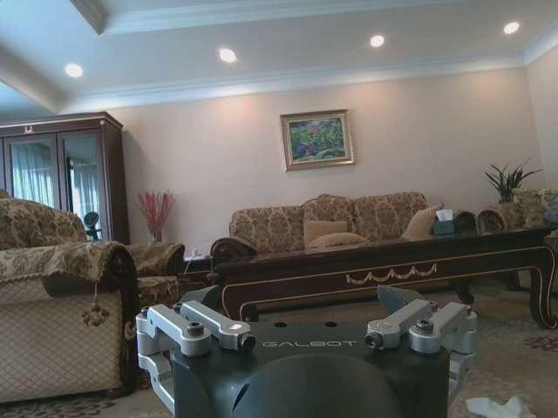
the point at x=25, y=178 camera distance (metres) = 3.4
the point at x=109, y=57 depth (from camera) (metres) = 3.3
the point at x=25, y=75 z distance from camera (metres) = 3.3
